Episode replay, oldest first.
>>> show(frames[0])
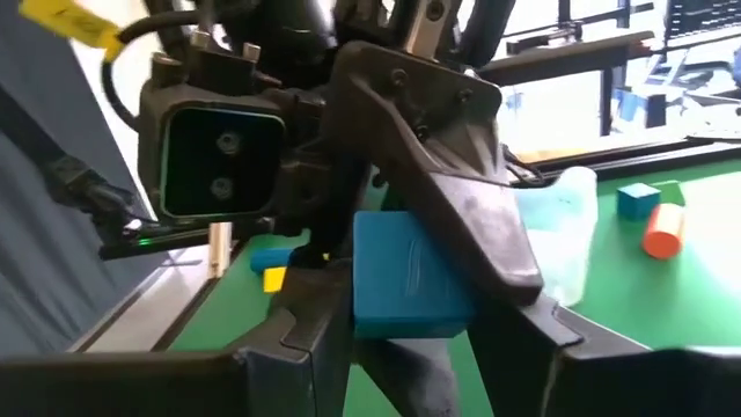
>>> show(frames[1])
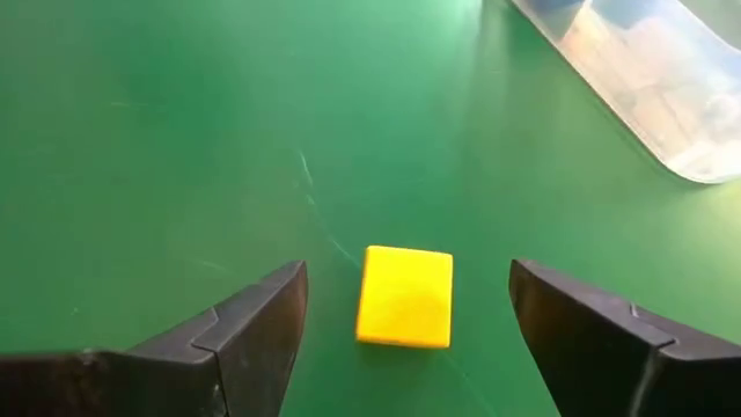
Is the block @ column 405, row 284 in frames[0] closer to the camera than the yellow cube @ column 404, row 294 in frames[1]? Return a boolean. true
